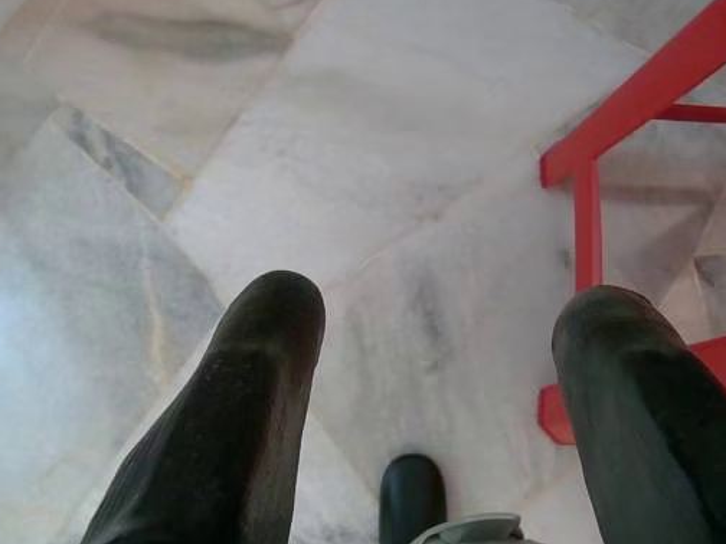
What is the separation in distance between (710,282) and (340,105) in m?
0.489

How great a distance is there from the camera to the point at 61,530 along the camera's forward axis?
0.649 m

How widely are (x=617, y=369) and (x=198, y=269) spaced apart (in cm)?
65.9

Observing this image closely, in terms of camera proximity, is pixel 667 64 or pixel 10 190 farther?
pixel 10 190

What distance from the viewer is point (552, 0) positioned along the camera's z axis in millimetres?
743

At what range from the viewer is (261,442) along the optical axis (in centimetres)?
6.3

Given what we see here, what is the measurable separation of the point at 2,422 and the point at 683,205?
2.727 ft

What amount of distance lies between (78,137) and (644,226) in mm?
692

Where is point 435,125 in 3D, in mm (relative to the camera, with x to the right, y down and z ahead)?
(89, -178, 713)

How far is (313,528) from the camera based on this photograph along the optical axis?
627mm

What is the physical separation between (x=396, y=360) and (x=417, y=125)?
0.935 feet

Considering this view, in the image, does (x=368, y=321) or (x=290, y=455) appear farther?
(x=368, y=321)

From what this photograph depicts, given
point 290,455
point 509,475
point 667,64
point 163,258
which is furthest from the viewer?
point 163,258

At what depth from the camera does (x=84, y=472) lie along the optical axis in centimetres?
66.0

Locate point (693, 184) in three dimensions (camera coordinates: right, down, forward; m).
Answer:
(0.398, -0.106, 0.684)

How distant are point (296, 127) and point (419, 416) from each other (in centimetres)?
37.5

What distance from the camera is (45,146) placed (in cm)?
73.8

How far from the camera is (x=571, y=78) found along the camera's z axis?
718 mm

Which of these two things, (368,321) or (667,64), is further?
(368,321)

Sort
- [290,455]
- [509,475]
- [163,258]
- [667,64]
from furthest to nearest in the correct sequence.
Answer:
[163,258]
[509,475]
[667,64]
[290,455]

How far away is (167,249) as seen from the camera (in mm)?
702

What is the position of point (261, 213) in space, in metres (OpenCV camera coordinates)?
(-0.120, -0.069, 0.703)

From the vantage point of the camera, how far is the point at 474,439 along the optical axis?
0.635m
